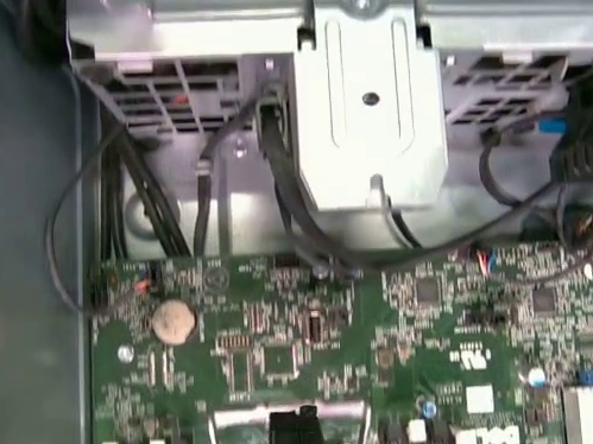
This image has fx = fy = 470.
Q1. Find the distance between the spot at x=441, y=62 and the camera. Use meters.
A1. Depth: 0.171 m.

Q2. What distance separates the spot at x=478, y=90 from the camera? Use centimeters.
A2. It's 20.4 cm away.

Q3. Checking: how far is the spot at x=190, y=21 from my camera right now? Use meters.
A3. About 0.155 m from the camera.

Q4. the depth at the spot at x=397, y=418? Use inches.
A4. Close to 8.8 in.

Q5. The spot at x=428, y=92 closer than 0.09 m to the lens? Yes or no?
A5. No.

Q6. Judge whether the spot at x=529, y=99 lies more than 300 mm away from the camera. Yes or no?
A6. No.

